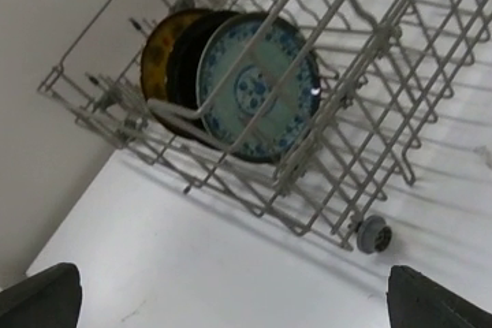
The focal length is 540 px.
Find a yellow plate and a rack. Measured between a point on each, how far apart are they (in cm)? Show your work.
Yellow plate: at (160, 43), depth ≈ 56.2 cm
Rack: at (387, 26), depth ≈ 39.0 cm
Difference across the image ≈ 19.9 cm
Depth difference = 56.2 - 39.0 = 17.2 cm
Straight-line distance = √(difference across the image² + depth difference²) = √(19.9² + 17.2²) = 26.3 cm
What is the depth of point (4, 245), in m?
0.795
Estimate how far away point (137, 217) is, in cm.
72.1
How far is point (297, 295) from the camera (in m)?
0.515
